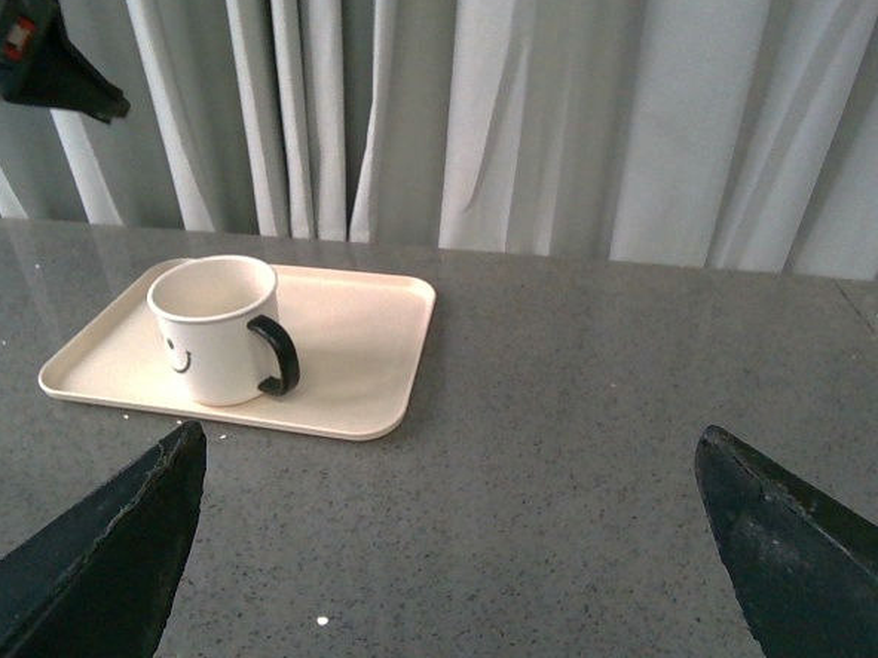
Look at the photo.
How far forward is the mug seen at (x=232, y=354), measured from the fingertips along where the gripper points? In inches, please.
Answer: 11.1
Is the gripper currently to the right of the mug seen at (x=232, y=354), so that it must move left? (Y/N)
Answer: Y.
